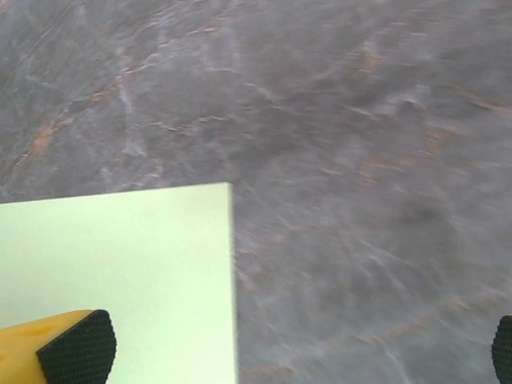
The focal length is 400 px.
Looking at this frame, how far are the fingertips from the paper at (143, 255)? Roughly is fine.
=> Straight-line range from the fingertips to the paper at (143, 255): 0.14 m.
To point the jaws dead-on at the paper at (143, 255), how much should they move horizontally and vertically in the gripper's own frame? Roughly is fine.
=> The in-plane displacement from the gripper axis to the paper at (143, 255) amounts to 0.08 m left and 0.05 m down.
